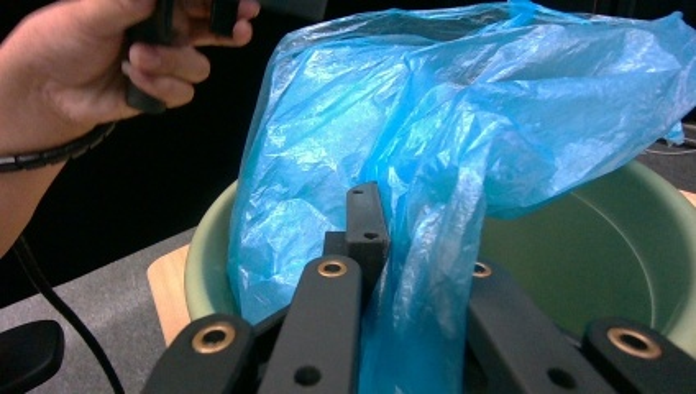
Which is farther from the spot the photo was taken from, the spot at (662, 155) or the spot at (332, 363)?
(A) the spot at (332, 363) (B) the spot at (662, 155)
-> (B)
Let me know whether the spot at (183, 122) is farther from the camera than 50 cm.
(A) Yes (B) No
-> (A)
The spot at (138, 138) vs the spot at (194, 209): is the first one farther from the camera?
(A) Yes (B) No
-> (B)
Now find how far the spot at (77, 296) is from the spot at (194, 209).
(A) 34 cm (B) 110 cm (C) 19 cm (D) 61 cm
-> (D)
Which of the two, the spot at (92, 209) or the spot at (77, 296), is further from the camera?
(A) the spot at (92, 209) (B) the spot at (77, 296)
-> (B)
Length of the straight line joining the spot at (138, 138) and the spot at (662, 155)?
(A) 126 cm (B) 212 cm
-> (B)
how far between the spot at (183, 122) and the spot at (92, 209)
(A) 18 cm (B) 82 cm (C) 39 cm
-> (C)
